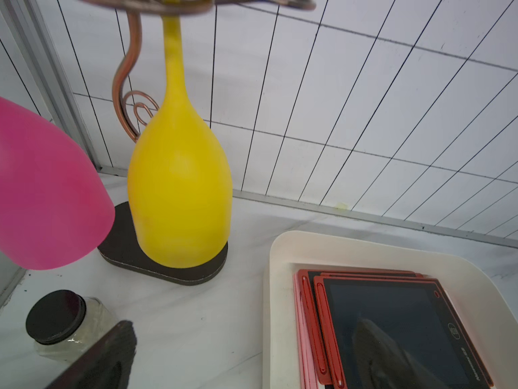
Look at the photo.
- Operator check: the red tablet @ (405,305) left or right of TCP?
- Right.
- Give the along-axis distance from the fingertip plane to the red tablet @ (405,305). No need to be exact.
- 196 mm.
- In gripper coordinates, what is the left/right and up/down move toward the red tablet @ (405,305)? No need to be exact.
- 275 mm to the right; 221 mm down.
